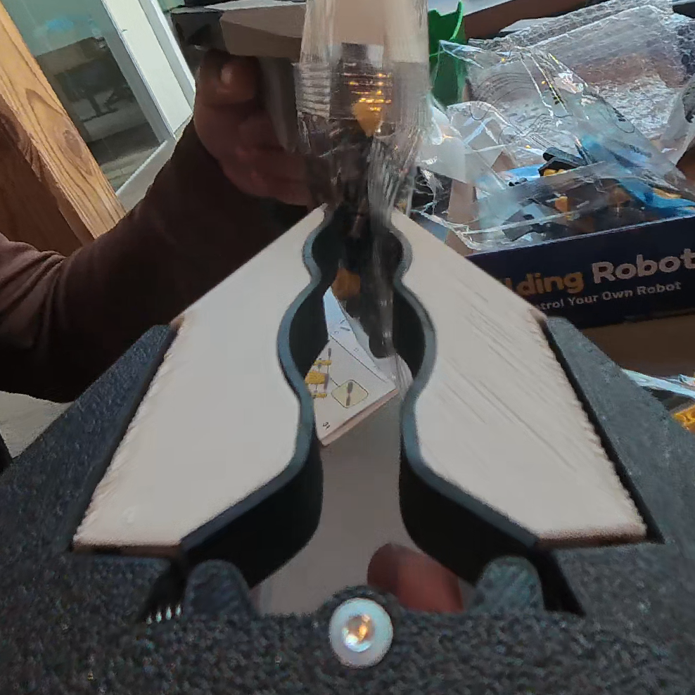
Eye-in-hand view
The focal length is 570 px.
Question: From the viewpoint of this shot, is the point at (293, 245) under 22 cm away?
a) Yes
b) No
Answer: a)

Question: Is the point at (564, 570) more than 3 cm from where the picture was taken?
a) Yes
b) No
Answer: a)

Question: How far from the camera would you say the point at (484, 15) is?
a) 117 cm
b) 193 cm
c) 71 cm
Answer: c)

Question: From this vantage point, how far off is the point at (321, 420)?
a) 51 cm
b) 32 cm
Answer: b)

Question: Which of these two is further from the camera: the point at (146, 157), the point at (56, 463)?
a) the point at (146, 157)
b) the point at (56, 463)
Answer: a)

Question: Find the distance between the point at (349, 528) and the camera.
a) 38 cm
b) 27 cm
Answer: b)

